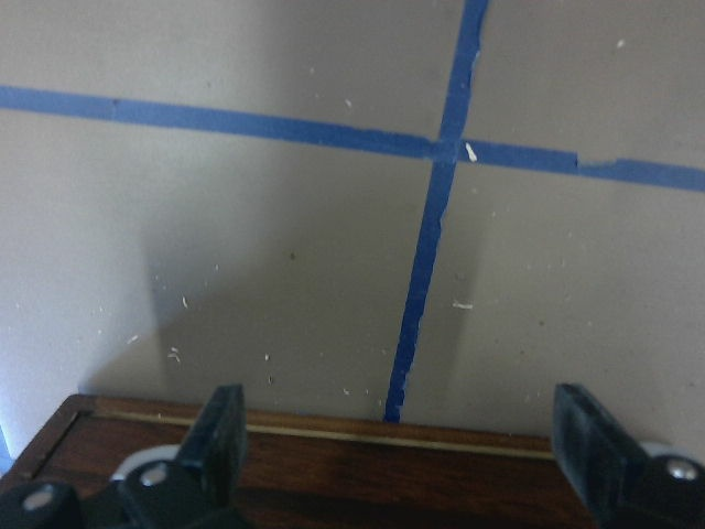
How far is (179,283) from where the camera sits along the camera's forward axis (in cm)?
25.7

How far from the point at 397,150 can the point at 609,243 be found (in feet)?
0.35

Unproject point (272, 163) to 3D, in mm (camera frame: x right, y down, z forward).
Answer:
(-39, -43, 225)

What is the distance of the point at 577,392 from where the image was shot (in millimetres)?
132

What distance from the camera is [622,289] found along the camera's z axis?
24.4 centimetres

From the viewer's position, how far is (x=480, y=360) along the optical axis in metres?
0.27

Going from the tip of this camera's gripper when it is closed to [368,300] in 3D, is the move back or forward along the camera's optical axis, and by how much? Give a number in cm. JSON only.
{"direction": "forward", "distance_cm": 9.6}

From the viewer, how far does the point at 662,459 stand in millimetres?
100

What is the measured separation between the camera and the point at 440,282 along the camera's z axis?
24.8 cm

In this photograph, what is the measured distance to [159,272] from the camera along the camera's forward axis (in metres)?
0.26

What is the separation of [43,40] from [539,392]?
28.4 centimetres

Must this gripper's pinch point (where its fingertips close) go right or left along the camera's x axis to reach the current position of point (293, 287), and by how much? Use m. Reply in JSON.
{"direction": "left", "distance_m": 0.045}

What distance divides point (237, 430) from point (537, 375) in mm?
184

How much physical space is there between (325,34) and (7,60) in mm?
133

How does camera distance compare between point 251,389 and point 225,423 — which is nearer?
point 225,423

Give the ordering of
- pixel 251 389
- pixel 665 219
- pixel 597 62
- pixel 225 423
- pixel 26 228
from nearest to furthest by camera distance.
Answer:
pixel 225 423 < pixel 597 62 < pixel 665 219 < pixel 26 228 < pixel 251 389

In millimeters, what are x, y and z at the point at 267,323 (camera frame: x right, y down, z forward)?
(-48, 31, 265)

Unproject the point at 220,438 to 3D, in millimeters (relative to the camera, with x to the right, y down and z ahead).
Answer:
(-33, 42, 122)

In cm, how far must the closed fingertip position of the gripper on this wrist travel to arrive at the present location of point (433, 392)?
12.9

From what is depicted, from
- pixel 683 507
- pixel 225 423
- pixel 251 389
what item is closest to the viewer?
pixel 683 507

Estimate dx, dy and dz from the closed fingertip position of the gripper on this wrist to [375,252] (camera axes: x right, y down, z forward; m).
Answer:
(-0.005, -0.043, 0.084)

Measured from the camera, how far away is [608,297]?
24.7 centimetres

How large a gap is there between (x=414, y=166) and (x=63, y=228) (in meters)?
0.17

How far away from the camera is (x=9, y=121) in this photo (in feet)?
0.73

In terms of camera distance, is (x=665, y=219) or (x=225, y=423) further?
(x=665, y=219)

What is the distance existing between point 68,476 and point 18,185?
14.0 centimetres

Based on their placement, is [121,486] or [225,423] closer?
[121,486]
